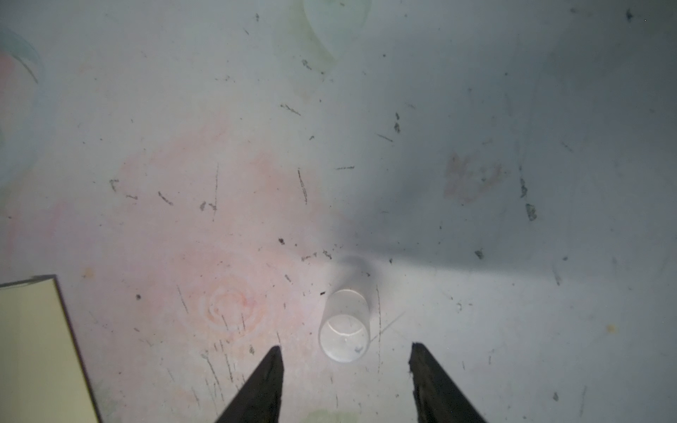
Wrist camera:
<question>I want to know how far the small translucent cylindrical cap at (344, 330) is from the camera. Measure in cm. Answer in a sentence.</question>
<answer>It's about 11.3cm away.</answer>
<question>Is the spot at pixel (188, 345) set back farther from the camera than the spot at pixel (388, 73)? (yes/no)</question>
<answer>yes</answer>
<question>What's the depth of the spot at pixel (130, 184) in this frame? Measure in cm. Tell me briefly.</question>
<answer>About 13.5cm.</answer>
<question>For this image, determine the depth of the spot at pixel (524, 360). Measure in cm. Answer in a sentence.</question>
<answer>It's 13.4cm away.</answer>
